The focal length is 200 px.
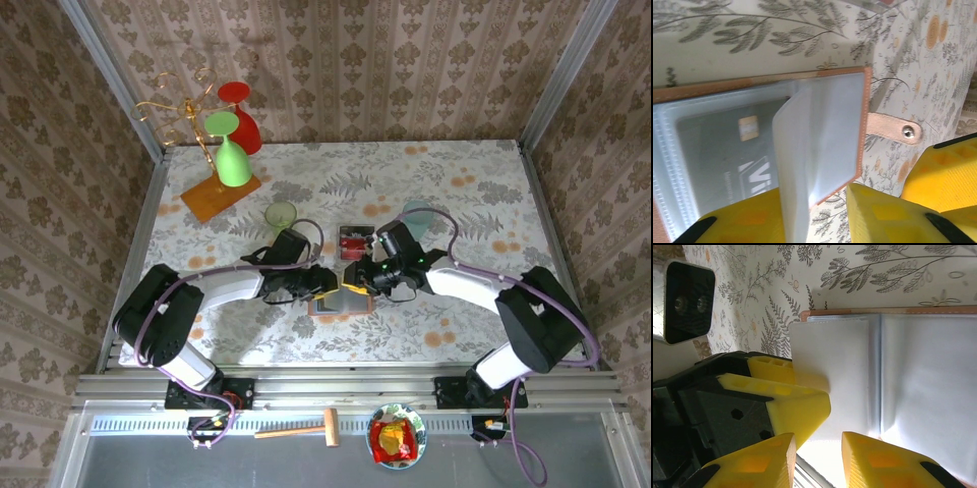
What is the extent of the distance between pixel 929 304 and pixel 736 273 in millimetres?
270

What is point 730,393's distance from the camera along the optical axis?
0.313ft

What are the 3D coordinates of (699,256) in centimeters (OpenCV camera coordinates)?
(-23.6, -22.0, 39.3)

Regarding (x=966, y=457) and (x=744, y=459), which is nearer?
(x=744, y=459)

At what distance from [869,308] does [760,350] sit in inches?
7.99

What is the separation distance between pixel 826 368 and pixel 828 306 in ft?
0.199

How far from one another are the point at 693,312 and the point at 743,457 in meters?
0.092

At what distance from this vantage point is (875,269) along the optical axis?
12.7 centimetres

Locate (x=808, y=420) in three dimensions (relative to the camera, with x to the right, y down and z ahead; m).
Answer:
(-0.004, 0.030, 0.109)

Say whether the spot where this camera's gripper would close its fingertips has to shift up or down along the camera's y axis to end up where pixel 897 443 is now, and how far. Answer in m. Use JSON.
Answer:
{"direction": "down", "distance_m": 0.019}

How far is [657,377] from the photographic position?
114mm

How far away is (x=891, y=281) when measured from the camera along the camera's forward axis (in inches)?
4.76

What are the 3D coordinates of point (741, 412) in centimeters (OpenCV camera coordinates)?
(-3.6, 2.2, 9.5)

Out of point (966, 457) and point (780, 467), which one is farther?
point (966, 457)

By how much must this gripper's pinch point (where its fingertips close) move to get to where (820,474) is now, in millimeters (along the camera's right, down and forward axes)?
(4, 112, 175)

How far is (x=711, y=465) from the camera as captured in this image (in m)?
0.063

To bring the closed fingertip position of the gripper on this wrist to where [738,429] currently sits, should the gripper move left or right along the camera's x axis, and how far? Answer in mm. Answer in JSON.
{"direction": "left", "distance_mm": 40}

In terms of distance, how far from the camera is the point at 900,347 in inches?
4.66

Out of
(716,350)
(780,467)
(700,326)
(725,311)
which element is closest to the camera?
(780,467)

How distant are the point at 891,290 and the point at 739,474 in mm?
124

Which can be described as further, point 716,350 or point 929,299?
point 716,350

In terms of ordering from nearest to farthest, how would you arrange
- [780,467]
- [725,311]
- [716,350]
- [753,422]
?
1. [780,467]
2. [753,422]
3. [725,311]
4. [716,350]

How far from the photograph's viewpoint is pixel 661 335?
0.097 metres

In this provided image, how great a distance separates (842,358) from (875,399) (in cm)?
4.0

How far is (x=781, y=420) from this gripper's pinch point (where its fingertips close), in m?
0.021

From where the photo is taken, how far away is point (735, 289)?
30.3cm

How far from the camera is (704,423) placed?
0.101 m
